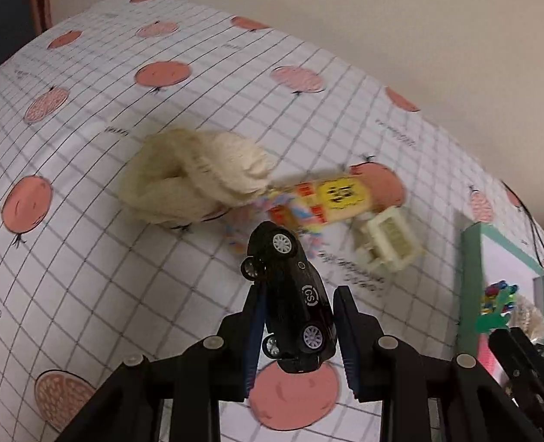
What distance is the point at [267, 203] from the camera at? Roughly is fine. 8 in.
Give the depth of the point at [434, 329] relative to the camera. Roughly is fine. 8 in.
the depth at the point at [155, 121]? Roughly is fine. 9 in.
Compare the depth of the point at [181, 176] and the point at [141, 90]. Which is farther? The point at [141, 90].
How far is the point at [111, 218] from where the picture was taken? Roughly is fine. 7 in.
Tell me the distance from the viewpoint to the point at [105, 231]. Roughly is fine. 7 in.
